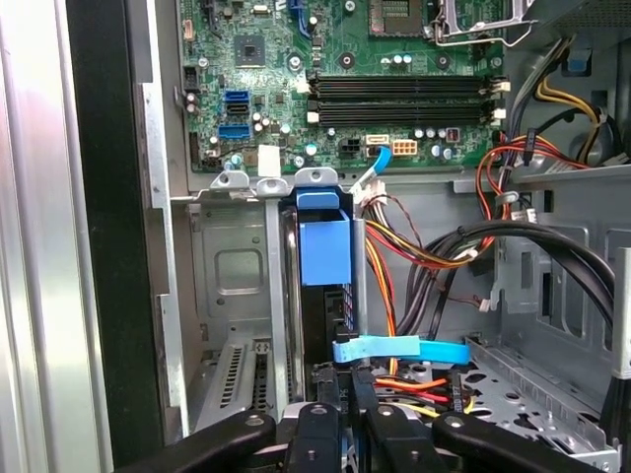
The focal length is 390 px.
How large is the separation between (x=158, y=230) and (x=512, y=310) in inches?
10.01

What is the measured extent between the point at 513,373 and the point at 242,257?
8.55 inches

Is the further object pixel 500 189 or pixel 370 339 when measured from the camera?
pixel 500 189

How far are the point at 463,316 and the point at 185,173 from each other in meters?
0.262

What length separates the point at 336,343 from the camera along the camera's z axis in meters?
0.162

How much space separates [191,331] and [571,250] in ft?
0.834

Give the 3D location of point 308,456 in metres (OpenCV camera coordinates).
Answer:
(-0.002, 0.049, 0.087)

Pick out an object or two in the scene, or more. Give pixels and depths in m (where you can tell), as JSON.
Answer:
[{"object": "blue flat cable", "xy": [399, 351]}, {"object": "disk", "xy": [323, 297], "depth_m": 0.171}]

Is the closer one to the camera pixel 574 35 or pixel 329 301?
pixel 329 301

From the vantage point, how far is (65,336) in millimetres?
315

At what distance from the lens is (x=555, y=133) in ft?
1.096

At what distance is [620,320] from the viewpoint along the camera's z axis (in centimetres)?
17.9

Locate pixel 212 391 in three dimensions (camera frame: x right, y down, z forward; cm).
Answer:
(-6.1, 9.0, 23.2)

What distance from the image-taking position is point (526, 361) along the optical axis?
300 millimetres

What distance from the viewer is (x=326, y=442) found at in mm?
94

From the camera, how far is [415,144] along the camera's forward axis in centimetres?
30.2

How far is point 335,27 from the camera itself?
296 mm

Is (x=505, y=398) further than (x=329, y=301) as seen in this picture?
Yes
